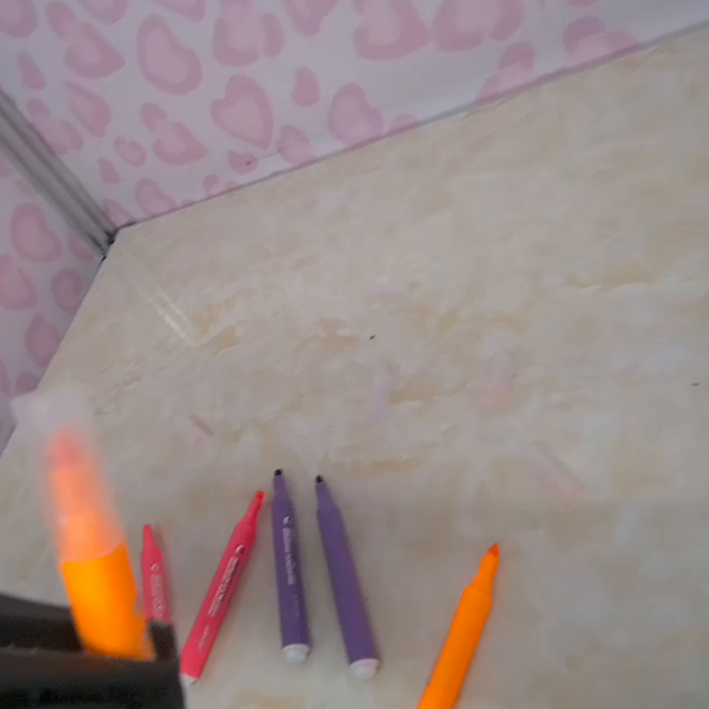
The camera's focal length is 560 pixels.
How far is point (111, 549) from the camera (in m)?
0.125
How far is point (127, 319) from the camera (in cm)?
61.4
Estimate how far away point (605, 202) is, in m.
0.382
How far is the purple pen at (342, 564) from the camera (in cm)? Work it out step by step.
Physical size ≈ 11.9 cm
Opposite edges: (323, 478), (367, 678)
Size in pixels = √((367 − 323)² + (678 − 478)²) = 205 px
Distance from the camera = focal length × physical size ÷ size in pixels = 560 × 11.9 ÷ 205 = 32.5 cm
